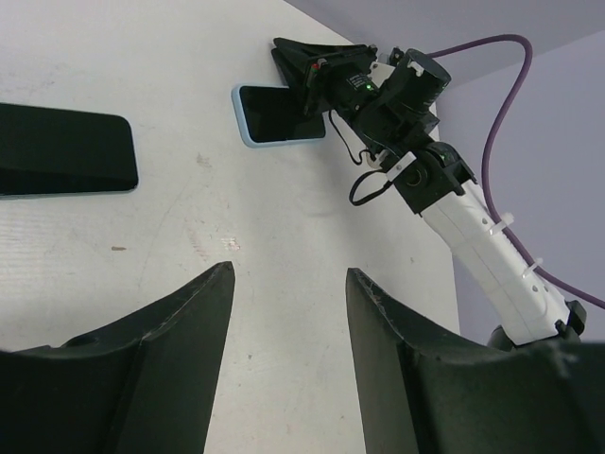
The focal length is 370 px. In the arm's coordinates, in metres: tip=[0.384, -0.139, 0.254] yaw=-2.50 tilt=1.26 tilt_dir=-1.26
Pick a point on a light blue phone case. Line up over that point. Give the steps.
Light blue phone case: pixel (236, 98)
Where the gripper would land: (95, 295)
Offset right in the image ≈ 0.119 m
Offset up in the image ≈ 0.236 m
Image right, in the arm's axes = (cos(yaw), sin(yaw)) = (cos(-2.50), sin(-2.50)) = (-0.801, -0.598)
Image up, in the arm's axes = (-sin(yaw), cos(yaw)) = (0.598, -0.801)
Move = offset right × image right + offset up × image up = 0.119 × (-0.801, -0.598) + 0.236 × (0.598, -0.801) = (0.046, -0.260) m
Goal = tip + move = (0.384, -0.139) + (0.046, -0.260) = (0.430, -0.399) m
Length of the move = √(0.046² + (-0.260)²) = 0.264 m
Lined up already (within 0.02 m)? 0.264 ≥ 0.02, so no
